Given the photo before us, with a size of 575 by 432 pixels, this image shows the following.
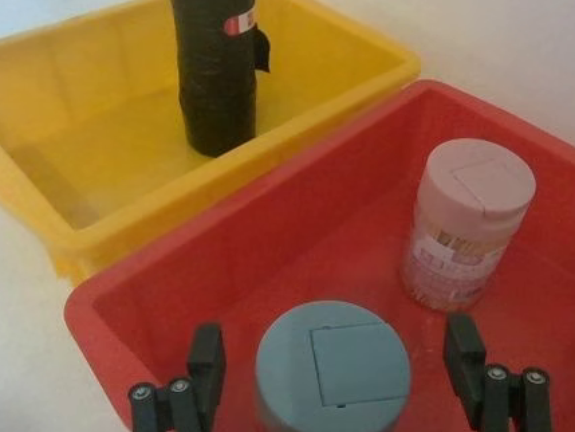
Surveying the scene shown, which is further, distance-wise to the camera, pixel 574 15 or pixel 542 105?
pixel 542 105

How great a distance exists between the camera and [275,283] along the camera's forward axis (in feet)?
0.94

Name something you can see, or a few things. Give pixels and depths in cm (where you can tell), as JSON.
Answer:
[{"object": "blue-capped jar", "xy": [331, 364], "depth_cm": 16.5}, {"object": "garbage bag", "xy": [212, 30], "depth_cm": 29.4}, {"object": "clear pink-capped jar", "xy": [467, 223]}]

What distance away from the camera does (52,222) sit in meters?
0.22

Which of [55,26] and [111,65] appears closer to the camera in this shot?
[55,26]

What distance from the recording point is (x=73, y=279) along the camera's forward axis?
0.27m

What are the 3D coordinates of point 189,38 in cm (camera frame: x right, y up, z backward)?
(-5.5, 10.0, -30.0)

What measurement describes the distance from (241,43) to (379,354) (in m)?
0.21

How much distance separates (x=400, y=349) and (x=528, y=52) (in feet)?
0.81

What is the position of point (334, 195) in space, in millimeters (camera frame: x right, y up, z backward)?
(26, 11, -289)

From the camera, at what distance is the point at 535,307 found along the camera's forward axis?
0.919 ft

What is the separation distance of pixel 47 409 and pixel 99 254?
7.9cm

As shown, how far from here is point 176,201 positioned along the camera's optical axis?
0.23 m

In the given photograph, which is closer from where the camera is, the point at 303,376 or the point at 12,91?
the point at 303,376

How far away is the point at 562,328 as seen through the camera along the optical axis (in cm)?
27.2

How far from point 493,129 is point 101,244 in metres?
0.21

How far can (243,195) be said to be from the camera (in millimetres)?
238

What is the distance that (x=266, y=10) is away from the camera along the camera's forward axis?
0.40 metres
